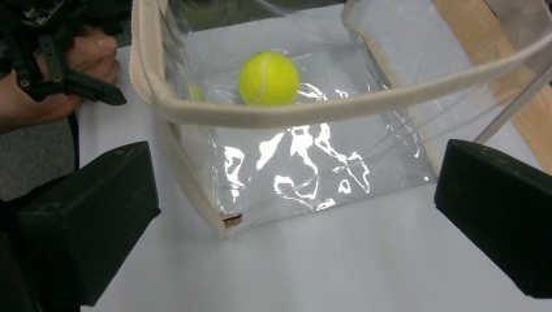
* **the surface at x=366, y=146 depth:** 32.3 cm.
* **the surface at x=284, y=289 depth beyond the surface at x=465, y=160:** 19.0 cm.
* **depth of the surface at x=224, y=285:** 27.0 cm.
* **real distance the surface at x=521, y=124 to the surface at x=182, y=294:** 42.9 cm.
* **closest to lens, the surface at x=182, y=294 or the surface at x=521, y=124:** The surface at x=182, y=294.
